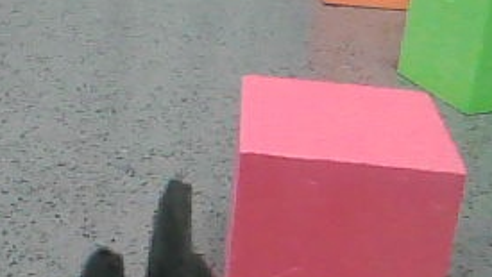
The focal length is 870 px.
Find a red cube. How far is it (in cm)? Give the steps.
Pixel: (351, 168)
Edge pixels: (234, 207), (455, 229)
Size in the image = √((455 − 234)² + (229 − 207)²) = 222 px
Real size ≈ 5.9 cm
Distance from the camera = focal length × real size / size in the image = 870 × 5.9 / 222 = 23.1 cm
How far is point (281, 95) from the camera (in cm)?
27.7
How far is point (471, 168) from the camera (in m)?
0.374
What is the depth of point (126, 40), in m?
0.510
